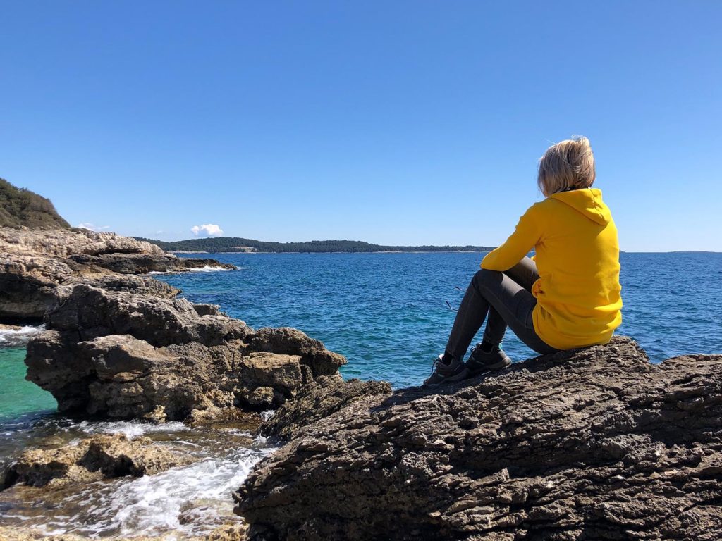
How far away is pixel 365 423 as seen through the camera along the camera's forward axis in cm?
440

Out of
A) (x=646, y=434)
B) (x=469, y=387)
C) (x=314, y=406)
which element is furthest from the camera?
(x=314, y=406)

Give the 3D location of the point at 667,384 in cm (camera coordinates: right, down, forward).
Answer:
(256, 95, 397)

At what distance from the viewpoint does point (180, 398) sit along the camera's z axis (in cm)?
997

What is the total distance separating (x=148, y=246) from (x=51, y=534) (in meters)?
58.0

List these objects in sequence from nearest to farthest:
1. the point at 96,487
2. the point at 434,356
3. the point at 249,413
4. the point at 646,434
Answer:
the point at 646,434 → the point at 96,487 → the point at 249,413 → the point at 434,356

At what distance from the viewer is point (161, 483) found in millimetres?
6738

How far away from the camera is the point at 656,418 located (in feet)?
12.5

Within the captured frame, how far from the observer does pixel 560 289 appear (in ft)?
13.7

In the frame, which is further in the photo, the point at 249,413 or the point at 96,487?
the point at 249,413

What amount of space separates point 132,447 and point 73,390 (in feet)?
14.0

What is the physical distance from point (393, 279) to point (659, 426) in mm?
58563

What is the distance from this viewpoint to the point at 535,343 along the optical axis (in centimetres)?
459

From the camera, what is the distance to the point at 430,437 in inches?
159

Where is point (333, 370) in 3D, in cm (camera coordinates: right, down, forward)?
(-66, 242, 1152)

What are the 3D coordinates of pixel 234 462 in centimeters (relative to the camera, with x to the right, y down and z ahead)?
(-203, 308, 763)

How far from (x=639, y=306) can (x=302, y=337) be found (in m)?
27.9

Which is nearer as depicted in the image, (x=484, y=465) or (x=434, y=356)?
(x=484, y=465)

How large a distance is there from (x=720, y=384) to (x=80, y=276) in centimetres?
3063

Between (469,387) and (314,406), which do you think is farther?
(314,406)

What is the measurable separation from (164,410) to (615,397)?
8.73 m

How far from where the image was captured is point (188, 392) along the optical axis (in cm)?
1000

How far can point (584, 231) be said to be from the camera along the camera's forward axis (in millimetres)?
4125
